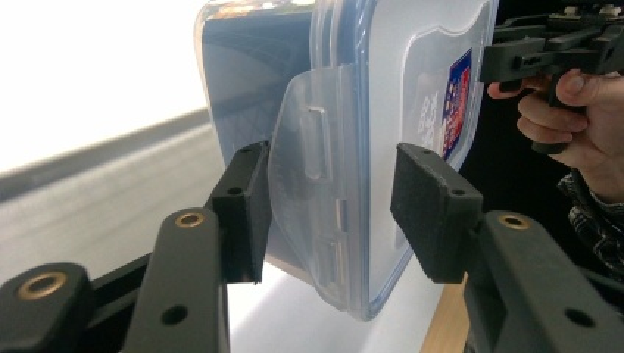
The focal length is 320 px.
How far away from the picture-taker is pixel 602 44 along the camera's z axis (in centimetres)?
19.0

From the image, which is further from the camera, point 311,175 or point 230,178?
point 311,175

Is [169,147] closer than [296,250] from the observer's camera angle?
No

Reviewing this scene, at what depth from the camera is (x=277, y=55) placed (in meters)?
0.11

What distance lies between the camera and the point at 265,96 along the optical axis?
0.412 feet

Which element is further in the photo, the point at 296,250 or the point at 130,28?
the point at 130,28

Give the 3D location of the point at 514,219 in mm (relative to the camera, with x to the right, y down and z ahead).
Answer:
(47, 10, 74)

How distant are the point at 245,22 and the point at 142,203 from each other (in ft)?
0.90

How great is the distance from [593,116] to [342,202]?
241mm

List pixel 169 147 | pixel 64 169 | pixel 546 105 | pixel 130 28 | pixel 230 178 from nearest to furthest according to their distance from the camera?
pixel 230 178, pixel 546 105, pixel 64 169, pixel 169 147, pixel 130 28

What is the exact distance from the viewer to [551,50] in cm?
19.9

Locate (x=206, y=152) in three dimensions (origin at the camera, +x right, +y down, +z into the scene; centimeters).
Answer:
(-13.4, -3.1, 40.7)

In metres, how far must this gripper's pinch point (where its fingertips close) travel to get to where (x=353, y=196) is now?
0.01

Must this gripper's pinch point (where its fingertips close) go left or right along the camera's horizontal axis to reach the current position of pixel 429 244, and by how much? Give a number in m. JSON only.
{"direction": "right", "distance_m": 0.028}

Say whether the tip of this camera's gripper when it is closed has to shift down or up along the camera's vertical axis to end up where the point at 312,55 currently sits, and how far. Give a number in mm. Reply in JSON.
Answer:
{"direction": "up", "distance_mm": 33}

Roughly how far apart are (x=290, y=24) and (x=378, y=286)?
123mm

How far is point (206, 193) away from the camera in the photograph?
36.7 cm

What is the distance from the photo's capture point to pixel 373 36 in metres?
0.10

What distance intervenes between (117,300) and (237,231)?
0.03 meters

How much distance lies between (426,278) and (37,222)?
43.8 cm

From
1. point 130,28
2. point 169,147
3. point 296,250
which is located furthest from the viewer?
point 130,28

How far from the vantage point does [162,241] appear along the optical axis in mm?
67

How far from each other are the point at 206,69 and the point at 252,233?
0.302 feet

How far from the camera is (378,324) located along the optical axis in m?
0.36

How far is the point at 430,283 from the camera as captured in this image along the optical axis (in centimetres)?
43.2

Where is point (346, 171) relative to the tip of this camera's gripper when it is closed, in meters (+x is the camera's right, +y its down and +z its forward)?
(0.007, 0.003, 0.001)

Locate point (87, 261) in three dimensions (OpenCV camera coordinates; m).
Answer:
(-0.196, 0.073, 0.276)
